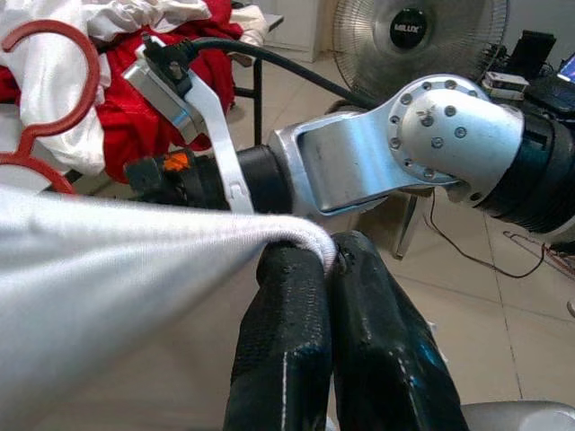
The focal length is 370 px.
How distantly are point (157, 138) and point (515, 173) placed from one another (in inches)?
20.79

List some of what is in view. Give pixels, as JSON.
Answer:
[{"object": "fan", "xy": [418, 35]}]

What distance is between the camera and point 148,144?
0.554 m

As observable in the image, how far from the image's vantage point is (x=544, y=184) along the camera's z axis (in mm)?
180

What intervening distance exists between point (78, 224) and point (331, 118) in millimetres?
136

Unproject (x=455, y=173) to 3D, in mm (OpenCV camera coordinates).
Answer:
(85, -25, 185)

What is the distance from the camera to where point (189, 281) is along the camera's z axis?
8.3 cm

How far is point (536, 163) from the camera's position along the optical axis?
178 mm

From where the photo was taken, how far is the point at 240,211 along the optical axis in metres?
0.169

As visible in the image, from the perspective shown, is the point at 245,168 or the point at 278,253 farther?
the point at 245,168

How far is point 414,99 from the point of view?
7.24 inches

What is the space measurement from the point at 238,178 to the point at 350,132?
6.3 centimetres

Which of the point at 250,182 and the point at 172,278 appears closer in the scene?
the point at 172,278

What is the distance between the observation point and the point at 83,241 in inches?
3.43

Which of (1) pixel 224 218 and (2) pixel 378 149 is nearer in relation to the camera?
(1) pixel 224 218

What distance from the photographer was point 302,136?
0.187m

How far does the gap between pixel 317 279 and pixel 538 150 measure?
16.6cm

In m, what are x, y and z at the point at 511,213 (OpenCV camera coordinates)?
(0.121, -0.005, 0.197)
